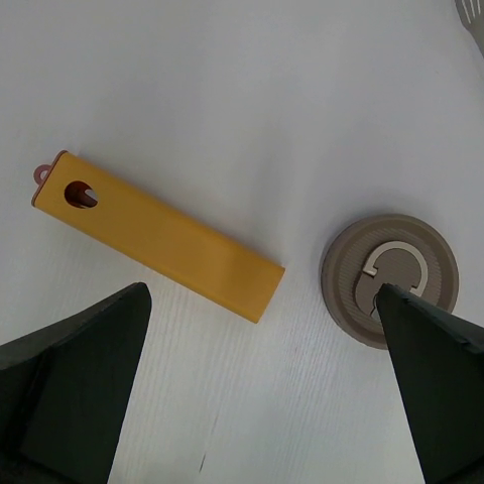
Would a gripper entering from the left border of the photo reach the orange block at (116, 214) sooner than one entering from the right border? Yes
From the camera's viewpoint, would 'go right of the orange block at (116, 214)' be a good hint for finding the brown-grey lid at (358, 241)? Yes
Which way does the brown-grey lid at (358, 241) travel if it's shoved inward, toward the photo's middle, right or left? Left
